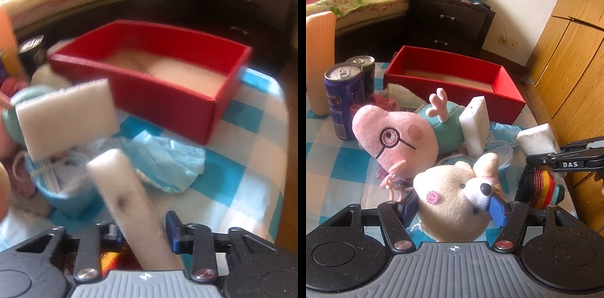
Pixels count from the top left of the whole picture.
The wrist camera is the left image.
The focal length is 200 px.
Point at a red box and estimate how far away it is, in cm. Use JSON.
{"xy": [170, 89], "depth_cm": 18.7}
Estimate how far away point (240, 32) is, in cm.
73.3
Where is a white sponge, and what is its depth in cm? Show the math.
Location: (128, 196)
Opposite edges: (117, 225), (152, 206)
Size in pixels = √((152 - 117)² + (225 - 206)²) = 40 px
True size ≈ 2.1 cm
Depth = focal length · true size / size in pixels = 200 · 2.1 / 40 = 10.5 cm
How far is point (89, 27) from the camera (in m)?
0.577
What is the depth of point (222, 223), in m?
0.176
